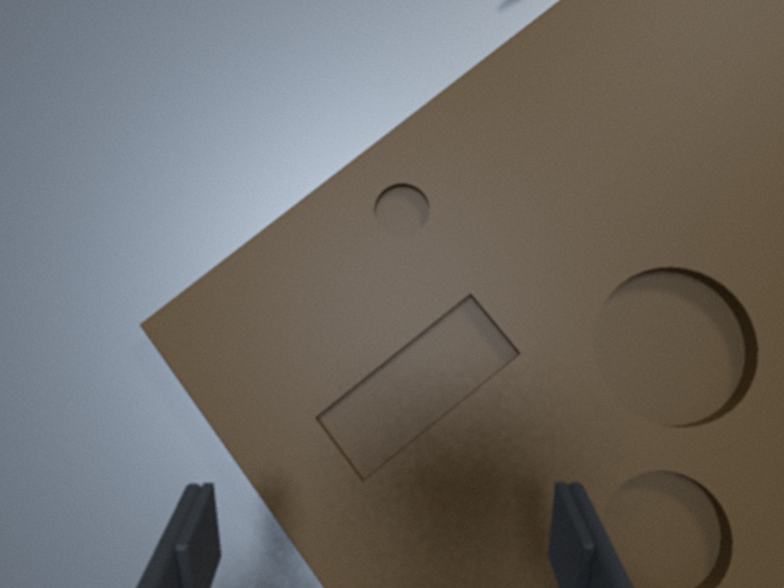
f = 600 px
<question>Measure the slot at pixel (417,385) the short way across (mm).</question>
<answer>19</answer>
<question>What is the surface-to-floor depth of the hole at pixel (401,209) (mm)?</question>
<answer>3</answer>
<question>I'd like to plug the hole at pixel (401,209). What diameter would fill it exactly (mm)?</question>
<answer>15</answer>
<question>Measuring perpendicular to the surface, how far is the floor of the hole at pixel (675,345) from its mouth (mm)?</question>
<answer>6</answer>
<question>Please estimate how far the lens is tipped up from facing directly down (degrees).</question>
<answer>8</answer>
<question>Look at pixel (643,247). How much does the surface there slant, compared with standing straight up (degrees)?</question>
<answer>90</answer>
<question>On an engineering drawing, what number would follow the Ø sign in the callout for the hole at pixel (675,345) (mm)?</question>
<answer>39</answer>
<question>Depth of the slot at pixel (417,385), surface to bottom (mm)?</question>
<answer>4</answer>
